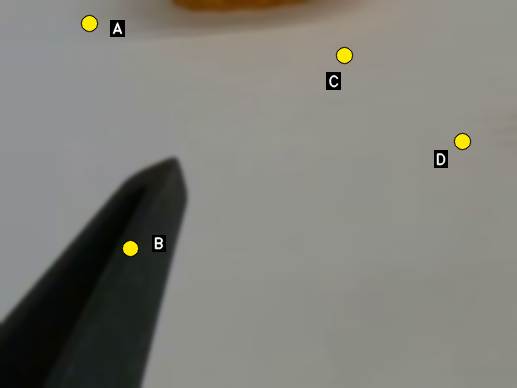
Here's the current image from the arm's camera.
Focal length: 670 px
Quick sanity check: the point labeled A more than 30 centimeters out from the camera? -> Yes
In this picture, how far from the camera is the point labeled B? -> Approx. 9.9 centimeters
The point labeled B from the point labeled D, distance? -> Approx. 22.1 centimeters
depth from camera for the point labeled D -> Approx. 28.9 centimeters
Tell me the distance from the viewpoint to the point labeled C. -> Approx. 37.0 centimeters
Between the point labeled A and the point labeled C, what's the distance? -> Approx. 18.2 centimeters
